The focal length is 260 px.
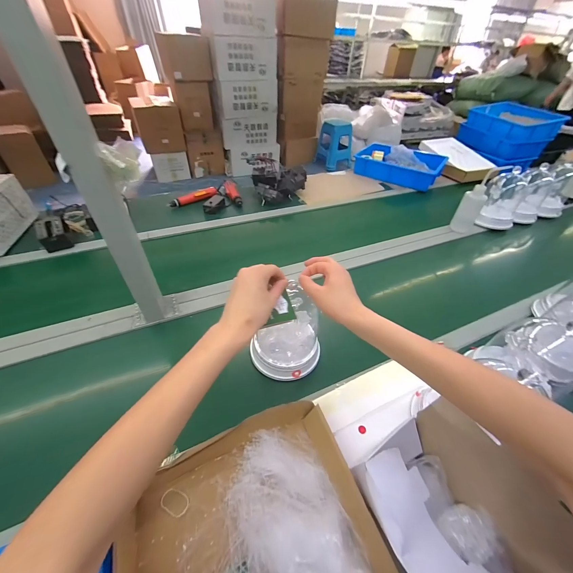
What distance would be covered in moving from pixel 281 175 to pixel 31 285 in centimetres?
104.5

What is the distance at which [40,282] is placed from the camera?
984 mm

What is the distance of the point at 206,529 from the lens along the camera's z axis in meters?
0.358

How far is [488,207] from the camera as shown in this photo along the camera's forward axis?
103.3 cm

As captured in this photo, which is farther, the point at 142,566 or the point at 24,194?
the point at 24,194

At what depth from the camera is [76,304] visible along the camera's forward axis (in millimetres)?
1167

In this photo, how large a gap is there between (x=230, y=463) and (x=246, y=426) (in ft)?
0.188

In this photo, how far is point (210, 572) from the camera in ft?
1.080

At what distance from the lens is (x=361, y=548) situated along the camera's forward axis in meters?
0.337

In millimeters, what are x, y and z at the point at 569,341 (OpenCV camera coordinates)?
(574, 112, 523)

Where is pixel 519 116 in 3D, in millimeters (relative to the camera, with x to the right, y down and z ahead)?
(1357, -991, 1500)

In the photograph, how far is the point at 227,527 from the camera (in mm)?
353

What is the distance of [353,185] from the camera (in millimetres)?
1266

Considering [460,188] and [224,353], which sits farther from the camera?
[460,188]

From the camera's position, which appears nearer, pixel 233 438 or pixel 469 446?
pixel 469 446

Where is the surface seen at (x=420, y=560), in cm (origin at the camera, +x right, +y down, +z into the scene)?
(15.8, 32.4, 30.4)

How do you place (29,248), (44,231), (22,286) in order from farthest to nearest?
(22,286) > (29,248) > (44,231)

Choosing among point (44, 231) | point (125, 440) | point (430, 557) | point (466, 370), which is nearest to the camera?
point (125, 440)

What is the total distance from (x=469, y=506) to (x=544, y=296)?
0.610 metres

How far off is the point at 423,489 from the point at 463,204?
957 mm

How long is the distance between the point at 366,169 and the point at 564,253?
3.820 feet

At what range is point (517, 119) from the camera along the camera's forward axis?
4.905 ft

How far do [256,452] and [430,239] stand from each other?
1.018m
